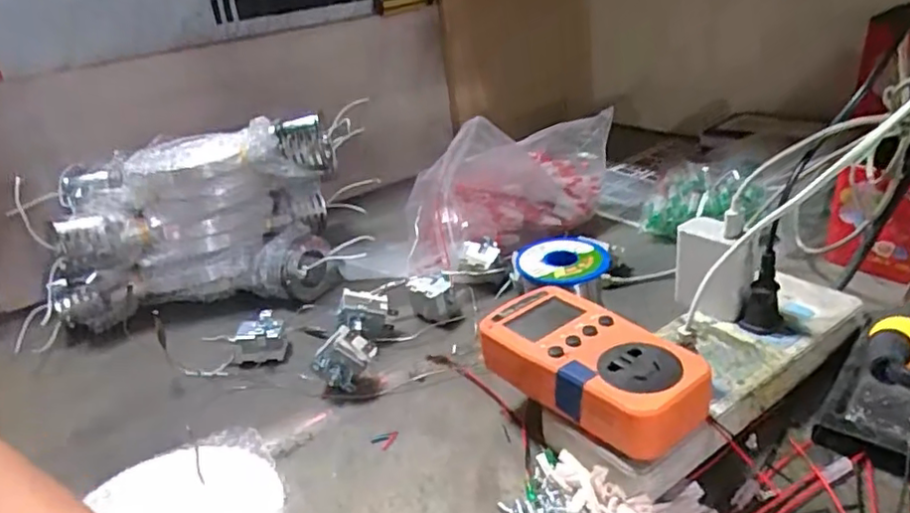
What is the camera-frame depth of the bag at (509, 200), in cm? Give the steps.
Edge pixels: (410, 192), (599, 192)
Real size parallel to the image plane ≈ 17.9 cm
Apparent size = 599 - 410 = 189 px
Focal length ≈ 630 px
Depth = focal length · real size / apparent size = 630 · 17.9 / 189 = 59.7 cm
